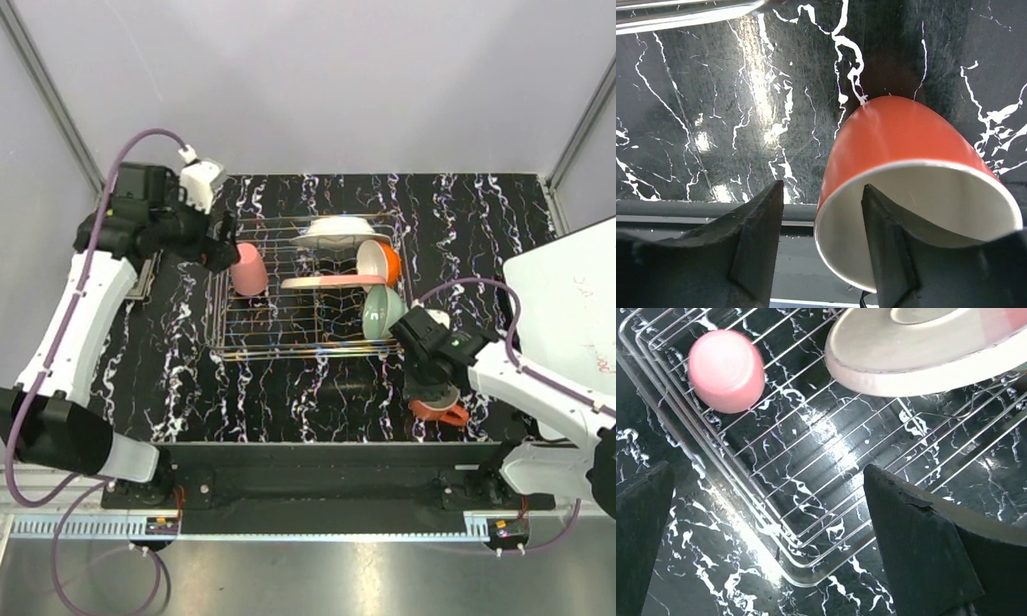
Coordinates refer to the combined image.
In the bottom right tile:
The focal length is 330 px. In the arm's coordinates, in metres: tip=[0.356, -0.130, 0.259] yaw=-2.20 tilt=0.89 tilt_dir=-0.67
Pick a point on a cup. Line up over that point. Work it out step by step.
Cup: pixel (726, 370)
Spot straight below the gripper: (761, 448)
Gap right in the picture ≈ -0.030 m
Gap up in the picture ≈ 0.067 m
Picture right, in the arm's axes = (cos(yaw), sin(yaw)) = (cos(-2.20), sin(-2.20)) = (-0.589, -0.808)
Picture up, in the arm's axes = (-sin(yaw), cos(yaw)) = (0.808, -0.589)
Move = gap right × picture right + gap up × picture up = -0.030 × (-0.589, -0.808) + 0.067 × (0.808, -0.589) = (0.072, -0.015) m
Goal = tip + move = (0.356, -0.130) + (0.072, -0.015) = (0.428, -0.145) m
Distance to move = √(0.072² + (-0.015)²) = 0.074 m
Already lined up (within 0.02 m)? 0.074 ≥ 0.02, so no
